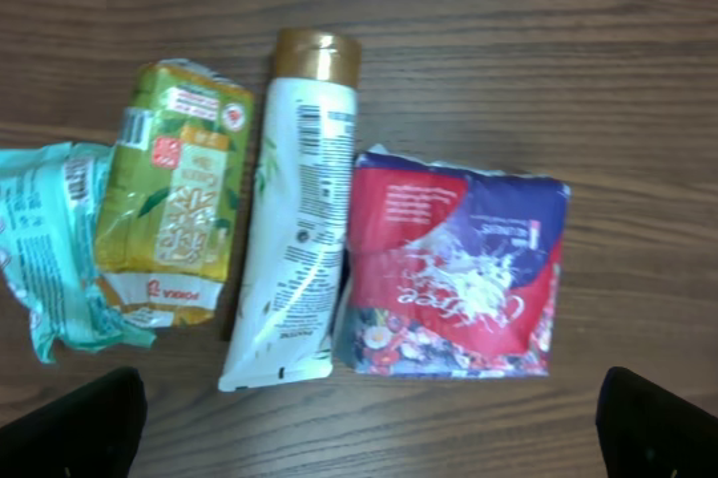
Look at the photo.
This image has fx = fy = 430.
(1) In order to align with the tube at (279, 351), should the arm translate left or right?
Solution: Hmm, left.
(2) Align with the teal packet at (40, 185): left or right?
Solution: Left, I think.
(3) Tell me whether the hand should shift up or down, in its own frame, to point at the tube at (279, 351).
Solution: It's down.
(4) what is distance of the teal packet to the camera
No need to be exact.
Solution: I'd estimate 23 centimetres.
